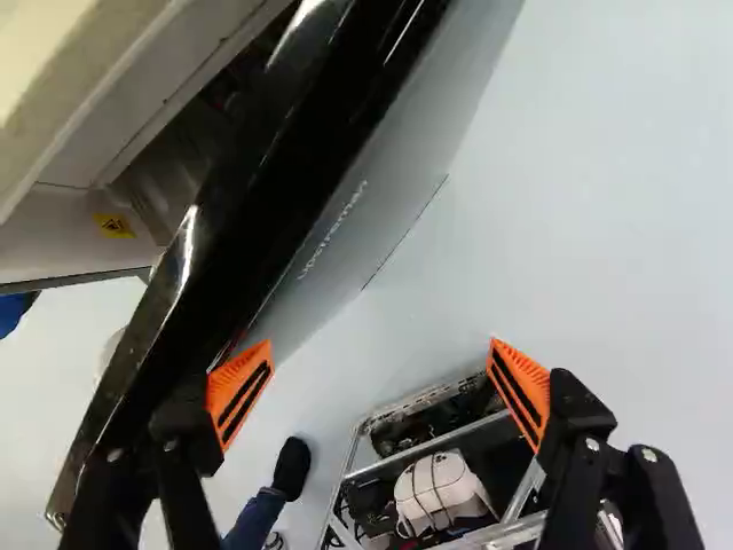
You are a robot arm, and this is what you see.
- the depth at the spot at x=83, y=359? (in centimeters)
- Approximately 118.0 cm.
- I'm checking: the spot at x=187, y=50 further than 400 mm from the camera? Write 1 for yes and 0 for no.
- 0
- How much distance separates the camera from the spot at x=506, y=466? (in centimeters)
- Estimated at 56.2 cm.
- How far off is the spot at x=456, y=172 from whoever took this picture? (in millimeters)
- Maybe 826 mm.
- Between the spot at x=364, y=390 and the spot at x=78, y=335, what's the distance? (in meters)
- The distance is about 1.280 m.
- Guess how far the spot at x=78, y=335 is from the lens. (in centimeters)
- 116.3 cm.
